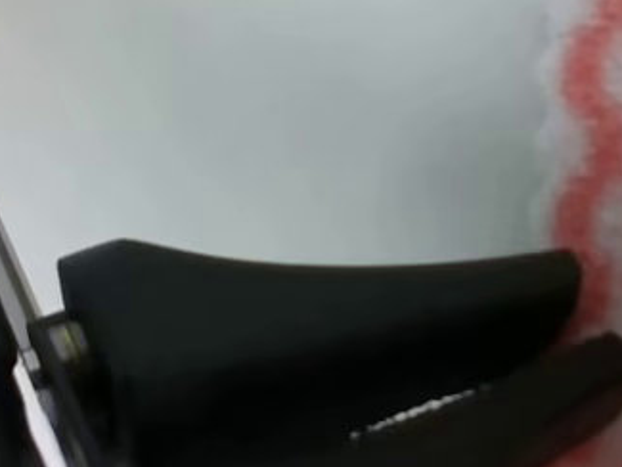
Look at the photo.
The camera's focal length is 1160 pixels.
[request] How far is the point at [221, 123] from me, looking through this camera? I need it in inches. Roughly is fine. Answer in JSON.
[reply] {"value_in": 8}
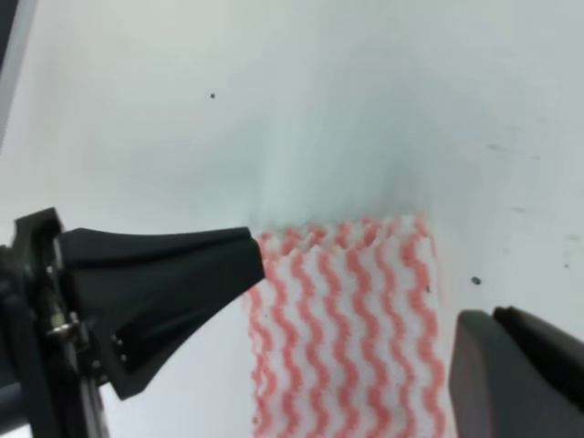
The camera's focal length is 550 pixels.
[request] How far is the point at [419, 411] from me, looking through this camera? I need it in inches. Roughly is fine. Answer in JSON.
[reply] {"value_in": 10}
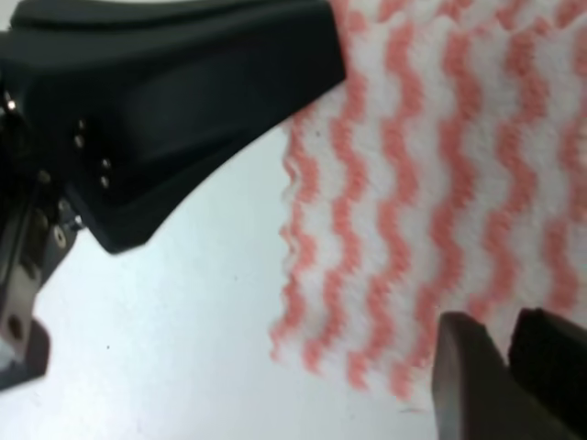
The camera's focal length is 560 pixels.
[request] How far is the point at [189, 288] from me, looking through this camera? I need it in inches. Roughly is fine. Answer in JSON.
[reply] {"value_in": 9}
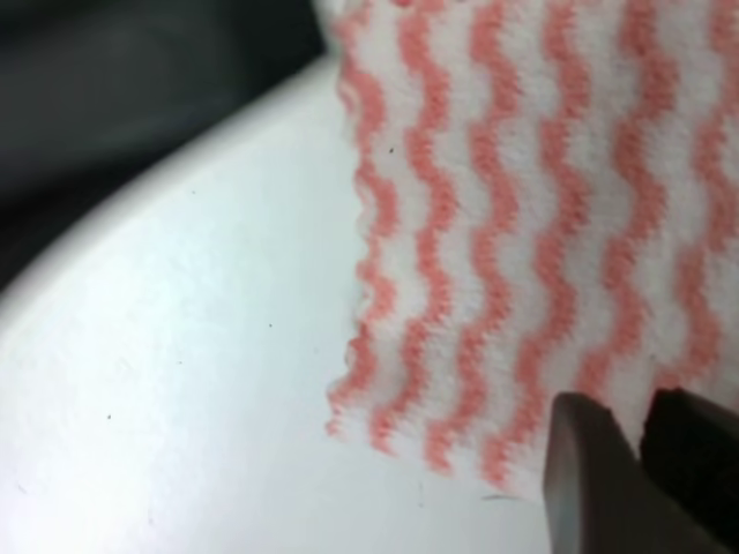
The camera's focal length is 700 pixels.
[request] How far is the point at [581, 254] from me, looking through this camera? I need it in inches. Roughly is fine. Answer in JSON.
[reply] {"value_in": 6}
